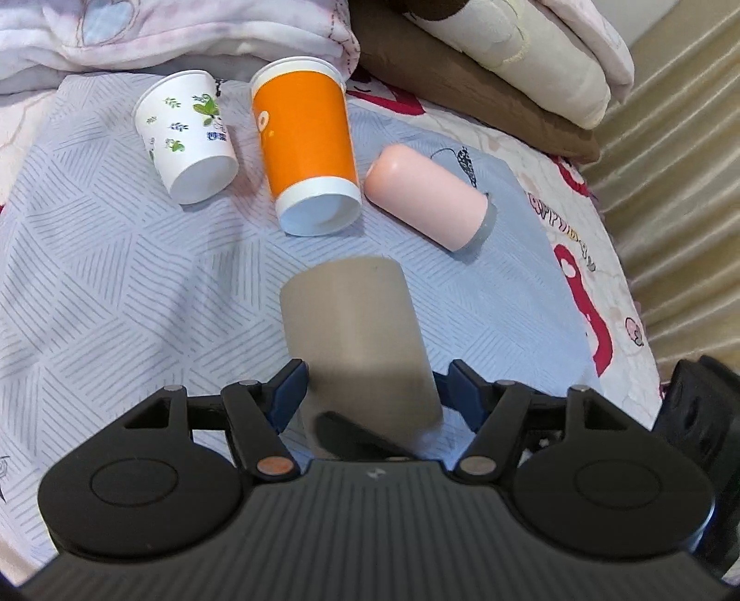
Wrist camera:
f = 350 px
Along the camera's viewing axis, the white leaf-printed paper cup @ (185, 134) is 18 cm out.
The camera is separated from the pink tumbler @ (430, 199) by 28 cm.
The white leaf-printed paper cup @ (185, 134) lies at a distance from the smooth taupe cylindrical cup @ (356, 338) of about 17 cm.
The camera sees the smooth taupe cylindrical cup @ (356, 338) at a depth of 15 cm.
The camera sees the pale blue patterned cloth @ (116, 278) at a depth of 17 cm.
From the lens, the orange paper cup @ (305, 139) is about 22 cm away.
